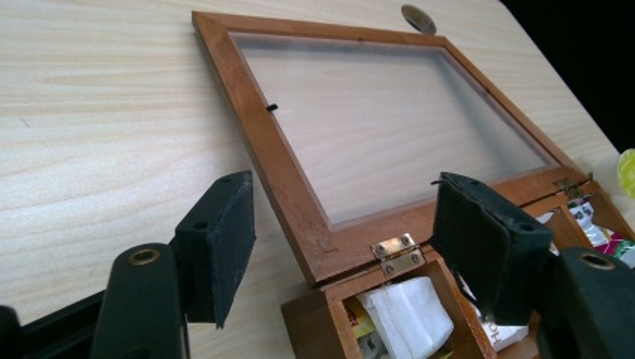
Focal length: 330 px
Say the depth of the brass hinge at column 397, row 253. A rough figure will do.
I'd estimate 14 centimeters.

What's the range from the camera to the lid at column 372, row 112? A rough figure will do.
Maybe 26 centimeters.

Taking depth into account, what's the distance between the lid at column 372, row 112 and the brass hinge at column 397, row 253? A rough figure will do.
About 15 centimeters.

